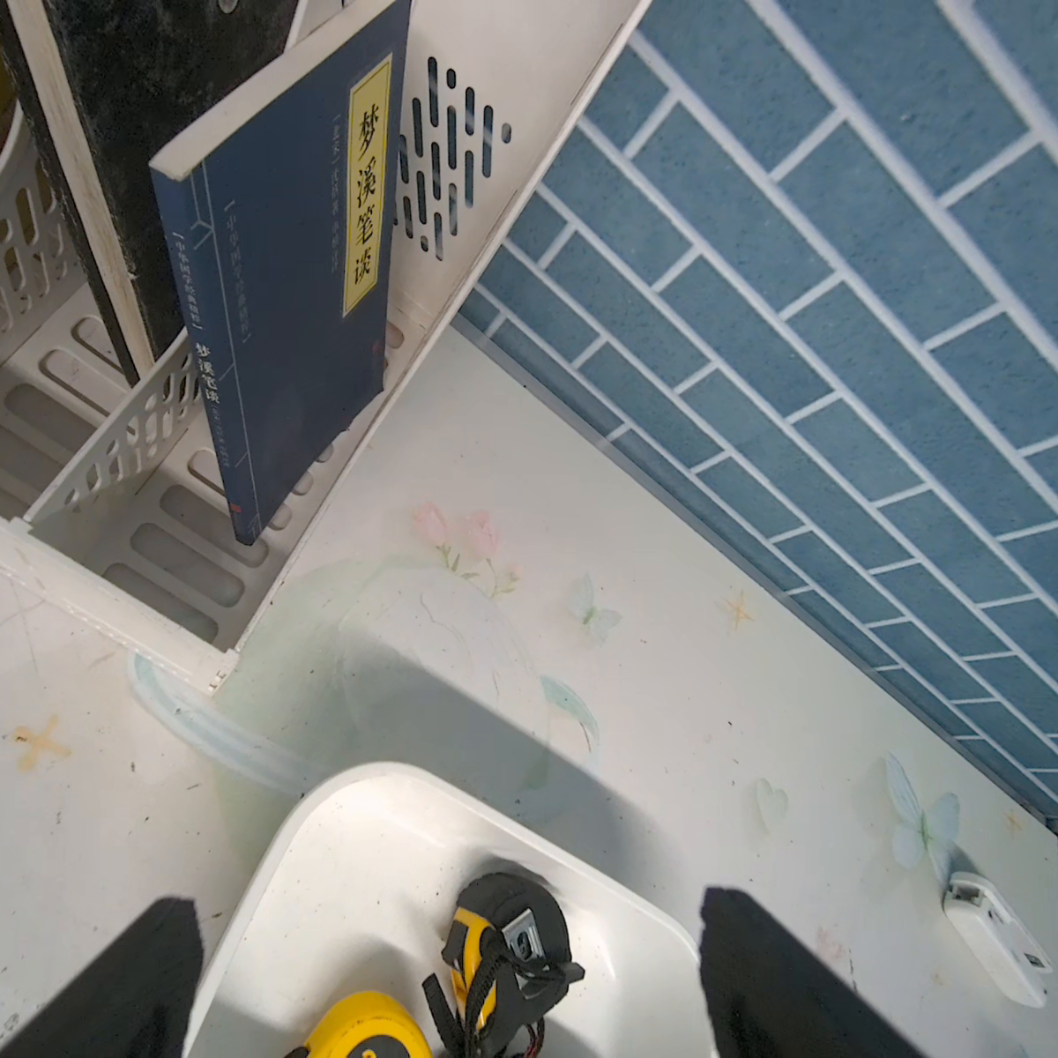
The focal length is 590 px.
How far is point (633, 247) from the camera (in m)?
0.352
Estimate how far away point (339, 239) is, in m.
0.239
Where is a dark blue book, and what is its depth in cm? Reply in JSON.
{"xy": [275, 196], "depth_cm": 18.8}
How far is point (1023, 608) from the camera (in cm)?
43.4
